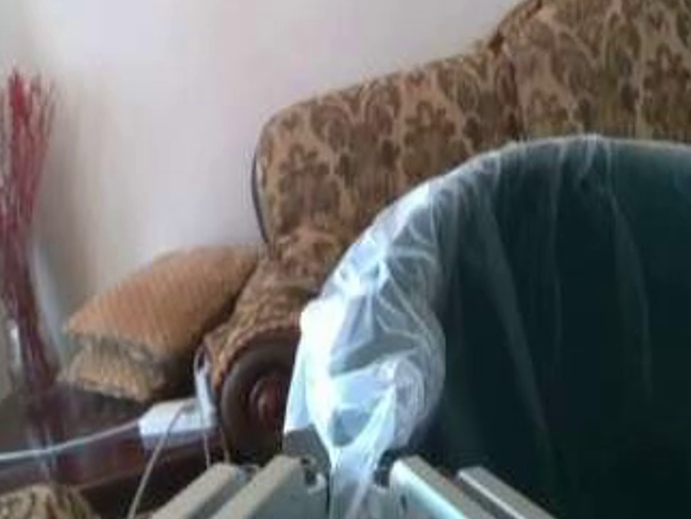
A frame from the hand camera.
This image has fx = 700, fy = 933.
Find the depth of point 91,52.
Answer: 221.0 centimeters.
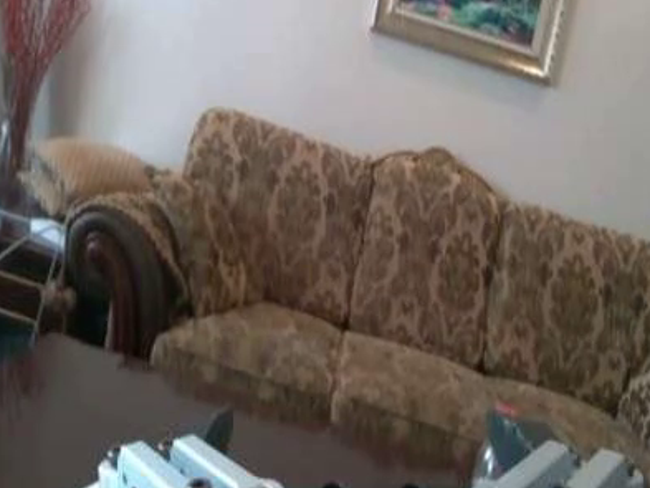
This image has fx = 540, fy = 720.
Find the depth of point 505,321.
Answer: 207.5 centimeters.
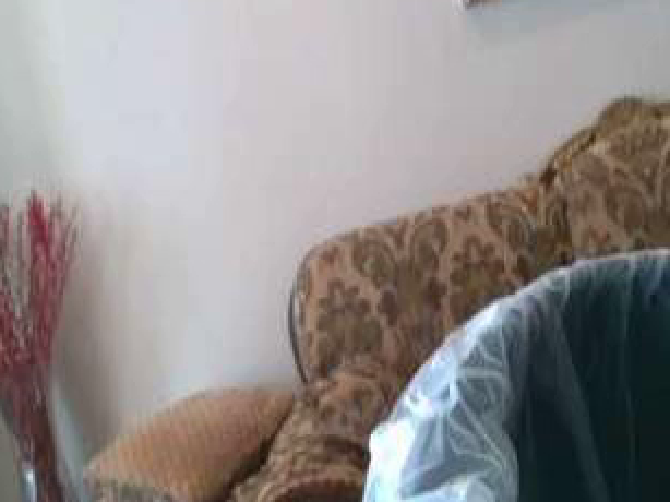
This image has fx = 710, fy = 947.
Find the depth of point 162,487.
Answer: 167.7 centimeters.
